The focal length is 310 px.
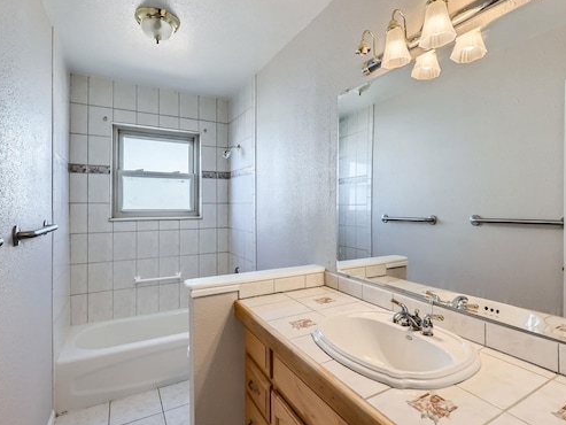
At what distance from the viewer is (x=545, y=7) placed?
2.59 ft

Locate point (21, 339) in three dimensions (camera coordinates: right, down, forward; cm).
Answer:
(-106, 51, 135)

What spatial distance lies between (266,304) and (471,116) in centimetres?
108

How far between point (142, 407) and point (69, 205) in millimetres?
1625

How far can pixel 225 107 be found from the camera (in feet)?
10.4

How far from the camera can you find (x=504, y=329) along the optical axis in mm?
877

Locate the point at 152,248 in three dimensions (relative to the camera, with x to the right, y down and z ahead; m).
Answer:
(-1.19, 0.32, 2.91)

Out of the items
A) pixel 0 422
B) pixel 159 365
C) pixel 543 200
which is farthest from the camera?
pixel 159 365

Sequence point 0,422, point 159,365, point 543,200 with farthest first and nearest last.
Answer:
point 159,365
point 0,422
point 543,200

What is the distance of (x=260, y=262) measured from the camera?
2.51 metres

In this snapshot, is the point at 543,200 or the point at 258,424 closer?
the point at 543,200

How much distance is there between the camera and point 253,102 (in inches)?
100

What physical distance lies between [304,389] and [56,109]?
85.4 inches

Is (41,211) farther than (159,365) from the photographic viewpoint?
No

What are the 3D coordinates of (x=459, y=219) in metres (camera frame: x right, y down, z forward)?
(0.63, 0.02, 1.07)

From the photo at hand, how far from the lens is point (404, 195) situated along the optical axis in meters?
1.28

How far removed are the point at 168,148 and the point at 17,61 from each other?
5.92 ft

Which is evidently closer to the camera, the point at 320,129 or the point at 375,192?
the point at 375,192

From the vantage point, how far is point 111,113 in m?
2.71

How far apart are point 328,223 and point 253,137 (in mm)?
1223

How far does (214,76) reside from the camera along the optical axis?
256 centimetres

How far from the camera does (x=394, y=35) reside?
114cm

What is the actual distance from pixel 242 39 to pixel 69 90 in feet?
5.13
